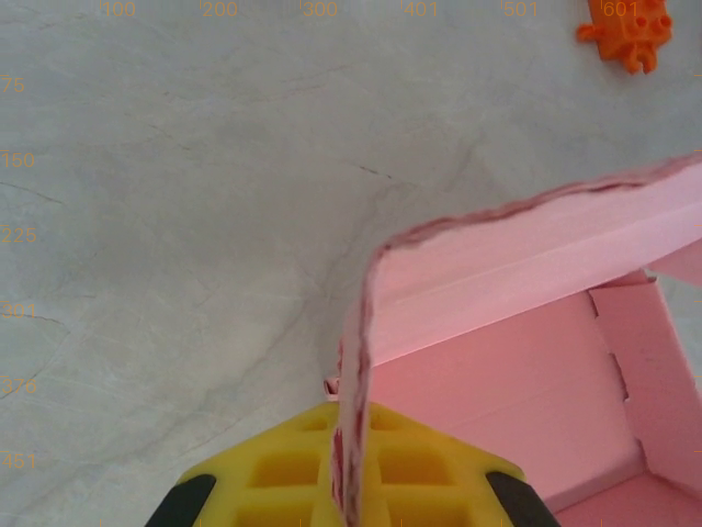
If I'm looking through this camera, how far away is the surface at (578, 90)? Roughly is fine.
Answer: 252 millimeters
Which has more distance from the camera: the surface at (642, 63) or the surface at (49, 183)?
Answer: The surface at (642, 63)
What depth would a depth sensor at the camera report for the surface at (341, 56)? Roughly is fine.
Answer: 229 millimeters
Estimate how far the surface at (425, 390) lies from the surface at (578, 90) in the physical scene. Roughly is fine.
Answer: 196 millimeters
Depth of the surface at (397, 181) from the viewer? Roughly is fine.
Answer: 225 millimeters
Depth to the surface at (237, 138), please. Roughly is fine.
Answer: 214 millimeters
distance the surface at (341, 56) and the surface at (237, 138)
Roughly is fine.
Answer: 73 millimeters
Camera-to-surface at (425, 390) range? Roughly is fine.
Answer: 210 millimeters
